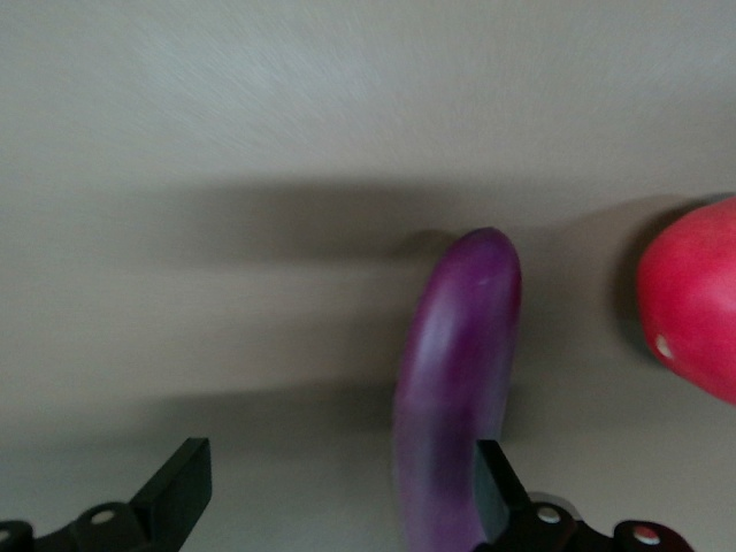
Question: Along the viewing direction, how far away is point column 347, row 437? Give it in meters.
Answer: 0.195 m.

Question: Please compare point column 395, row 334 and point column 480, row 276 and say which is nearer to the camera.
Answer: Point column 480, row 276.

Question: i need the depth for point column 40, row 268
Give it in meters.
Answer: 0.159 m.

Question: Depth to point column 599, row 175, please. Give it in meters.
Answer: 0.173 m.

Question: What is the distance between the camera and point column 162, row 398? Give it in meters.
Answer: 0.178 m.

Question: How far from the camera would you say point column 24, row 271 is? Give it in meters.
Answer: 0.159 m.

